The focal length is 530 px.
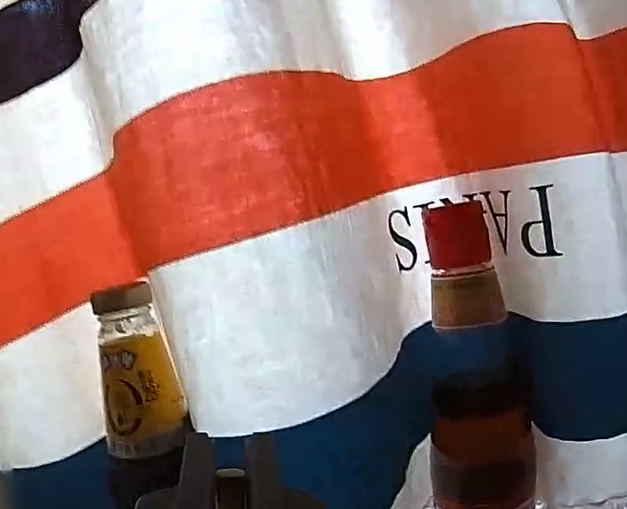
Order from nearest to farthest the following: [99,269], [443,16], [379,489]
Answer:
[379,489], [443,16], [99,269]

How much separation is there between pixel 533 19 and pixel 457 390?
19.3 cm

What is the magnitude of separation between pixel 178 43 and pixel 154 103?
0.028 meters

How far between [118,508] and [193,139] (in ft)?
0.680

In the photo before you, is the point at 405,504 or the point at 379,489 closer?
the point at 379,489

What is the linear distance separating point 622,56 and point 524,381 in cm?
18.3

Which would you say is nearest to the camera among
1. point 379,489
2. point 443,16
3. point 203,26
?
point 203,26

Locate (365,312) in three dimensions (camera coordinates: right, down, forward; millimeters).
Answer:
(23, 25, 234)

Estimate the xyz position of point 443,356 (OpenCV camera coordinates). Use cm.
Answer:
(7.1, 5.3, 27.6)

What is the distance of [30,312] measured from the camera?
0.267m

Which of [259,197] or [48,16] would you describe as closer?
[259,197]

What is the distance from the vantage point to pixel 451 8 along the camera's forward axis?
0.801ft

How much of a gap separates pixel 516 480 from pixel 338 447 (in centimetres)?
11.8

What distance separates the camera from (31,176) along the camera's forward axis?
265 millimetres

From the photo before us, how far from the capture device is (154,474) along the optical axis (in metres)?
0.251

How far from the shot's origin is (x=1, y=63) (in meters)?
0.258

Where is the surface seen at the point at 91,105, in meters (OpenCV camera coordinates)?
(-0.116, -0.083, 0.259)

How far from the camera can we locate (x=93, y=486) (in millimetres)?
279

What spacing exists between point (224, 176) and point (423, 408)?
163mm

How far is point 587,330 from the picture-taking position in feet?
0.768

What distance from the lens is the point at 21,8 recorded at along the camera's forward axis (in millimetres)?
261

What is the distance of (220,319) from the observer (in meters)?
0.209

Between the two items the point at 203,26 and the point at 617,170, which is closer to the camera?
the point at 203,26
